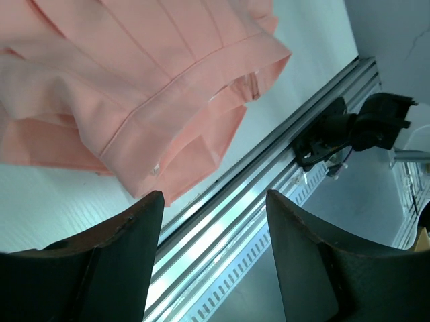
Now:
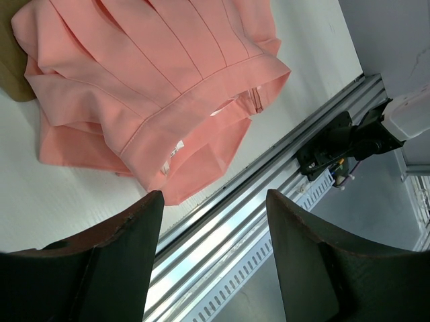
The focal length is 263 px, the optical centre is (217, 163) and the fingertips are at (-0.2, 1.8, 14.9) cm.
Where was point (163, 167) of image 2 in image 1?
[153, 168]
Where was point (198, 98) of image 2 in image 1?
[191, 86]
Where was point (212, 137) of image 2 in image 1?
[205, 128]
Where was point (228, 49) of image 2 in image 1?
[225, 25]
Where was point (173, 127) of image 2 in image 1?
[163, 122]
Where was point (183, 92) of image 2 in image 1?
[174, 78]
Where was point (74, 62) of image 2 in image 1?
[37, 38]
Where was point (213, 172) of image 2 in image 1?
[206, 166]
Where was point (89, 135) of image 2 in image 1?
[62, 129]
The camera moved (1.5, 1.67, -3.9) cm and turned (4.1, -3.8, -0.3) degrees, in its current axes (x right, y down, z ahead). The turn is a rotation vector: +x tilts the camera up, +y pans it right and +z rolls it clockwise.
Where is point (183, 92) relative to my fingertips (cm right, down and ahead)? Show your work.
Same point in image 1: (174, 78)
Lens distortion: small
Corrected for the turn = (174, 78) rotated by (-4.1, 3.8, 0.3) degrees = (193, 99)
Parallax in x = 193 - 183 = 10 px
Pixels from centre = 193 - 217 = -24 px
Depth = (focal length * move right - pixels from centre * move ahead) / parallax = (263 * 1.5 - (-24) * (-3.9)) / 10 = (394.5 - 93.6) / 10 = 300.9 / 10 = 30.1 cm
Right of the camera = (x - centre x) * depth / focal length = (183 - 217) * 30.1 / 263 = -3.9 cm
Down from the camera = (y - centre y) * depth / focal length = (92 - 163) * 30.1 / 263 = -8.1 cm
From the fingertips = (right, down, depth) - fingertips = (-3.9, -8.1, 30.1) - (-0.2, 1.8, 14.9) = (-3.7, -9.9, 15.2) cm
Is that point where the fingertips would close? no
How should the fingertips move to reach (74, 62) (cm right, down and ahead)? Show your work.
Same point in image 1: (37, 38)
Lens distortion: small
Corrected for the turn = (37, 38) rotated by (-4.1, 3.8, 0.3) degrees = (67, 64)
Parallax in x = 67 - 74 = -7 px, too small to triangulate
Depth by eye ~ 27.0 cm
Right of the camera ~ -14.8 cm
Down from the camera ~ -10.5 cm
From the fingertips = (right, down, depth) - fingertips = (-14.8, -10.5, 27.0) - (-0.2, 1.8, 14.9) = (-14.6, -12.3, 12.1) cm
Is that point where the fingertips would close? no
